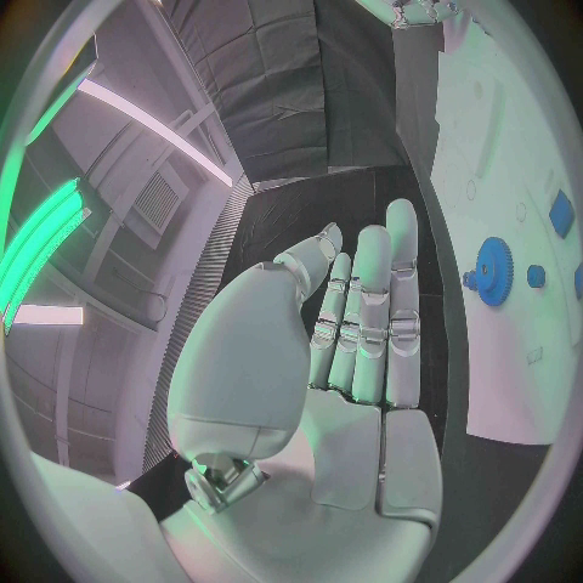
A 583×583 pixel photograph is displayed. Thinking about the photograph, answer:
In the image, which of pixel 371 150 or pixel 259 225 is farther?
pixel 259 225

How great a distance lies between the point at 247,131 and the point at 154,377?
1.799 m

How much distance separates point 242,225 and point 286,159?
0.566 meters

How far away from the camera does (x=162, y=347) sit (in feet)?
3.779

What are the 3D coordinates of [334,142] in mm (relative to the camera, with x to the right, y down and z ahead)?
(285, -844, 959)

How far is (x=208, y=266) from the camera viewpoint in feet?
4.325

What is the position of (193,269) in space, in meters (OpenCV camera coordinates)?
(-0.963, -0.180, 1.403)

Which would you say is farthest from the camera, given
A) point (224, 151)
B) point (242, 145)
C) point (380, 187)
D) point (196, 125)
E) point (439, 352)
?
point (224, 151)

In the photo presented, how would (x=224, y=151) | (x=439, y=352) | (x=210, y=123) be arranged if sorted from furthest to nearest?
(x=224, y=151), (x=210, y=123), (x=439, y=352)

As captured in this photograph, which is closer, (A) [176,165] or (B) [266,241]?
(B) [266,241]

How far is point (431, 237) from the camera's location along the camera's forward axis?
67.6cm

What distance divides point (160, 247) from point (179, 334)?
3.592ft

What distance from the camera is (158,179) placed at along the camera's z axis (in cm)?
135.9

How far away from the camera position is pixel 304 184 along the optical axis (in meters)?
1.207

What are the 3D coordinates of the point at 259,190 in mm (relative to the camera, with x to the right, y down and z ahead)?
(-339, -798, 1467)

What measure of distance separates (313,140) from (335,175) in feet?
0.875

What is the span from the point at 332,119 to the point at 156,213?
195.3 cm

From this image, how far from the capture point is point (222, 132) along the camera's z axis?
200.6 cm

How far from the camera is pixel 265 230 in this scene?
3.820 ft

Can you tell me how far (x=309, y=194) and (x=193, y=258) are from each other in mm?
1210

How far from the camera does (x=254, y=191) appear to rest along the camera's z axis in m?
1.504

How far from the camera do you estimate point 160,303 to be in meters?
1.359

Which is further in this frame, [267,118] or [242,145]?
[242,145]
